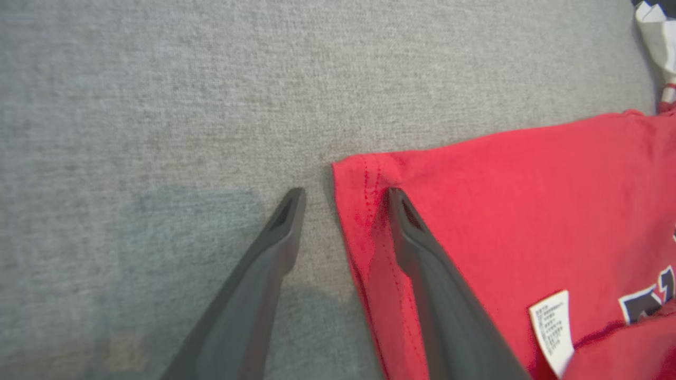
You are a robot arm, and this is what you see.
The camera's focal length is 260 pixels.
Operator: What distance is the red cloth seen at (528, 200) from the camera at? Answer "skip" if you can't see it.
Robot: It's about 0.126m away.
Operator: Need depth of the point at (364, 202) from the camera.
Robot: I'd say 0.095m.
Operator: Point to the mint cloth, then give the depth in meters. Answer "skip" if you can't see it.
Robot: skip
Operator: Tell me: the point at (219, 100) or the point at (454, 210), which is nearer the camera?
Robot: the point at (219, 100)
